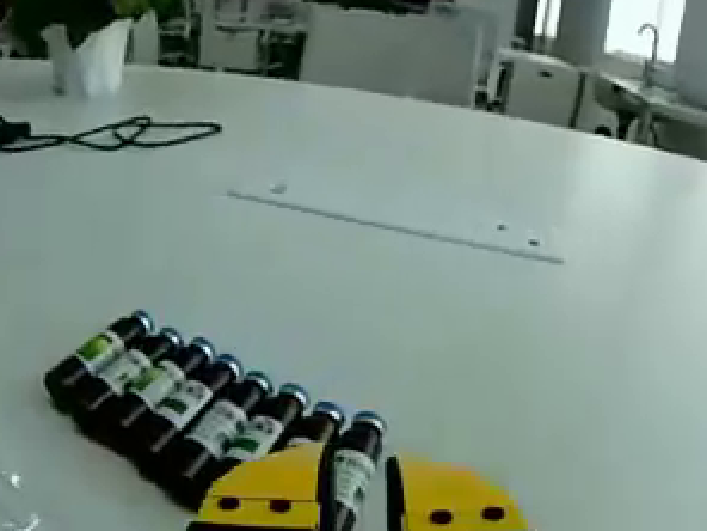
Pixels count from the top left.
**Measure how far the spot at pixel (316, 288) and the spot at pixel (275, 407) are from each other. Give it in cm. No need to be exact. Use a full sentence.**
The distance of the spot at pixel (316, 288) from the spot at pixel (275, 407) is about 13 centimetres.

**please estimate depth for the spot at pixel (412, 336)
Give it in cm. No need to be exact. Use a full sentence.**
The distance between the lens and the spot at pixel (412, 336) is 29 centimetres.

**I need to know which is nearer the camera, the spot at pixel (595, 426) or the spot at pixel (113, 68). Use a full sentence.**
From the camera's viewpoint, the closer of the spot at pixel (595, 426) and the spot at pixel (113, 68) is the spot at pixel (595, 426).

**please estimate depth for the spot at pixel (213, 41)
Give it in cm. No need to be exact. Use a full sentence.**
The distance between the lens and the spot at pixel (213, 41) is 430 centimetres.

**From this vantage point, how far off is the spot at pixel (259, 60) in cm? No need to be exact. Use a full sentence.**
In this image, the depth of the spot at pixel (259, 60) is roughly 422 centimetres.

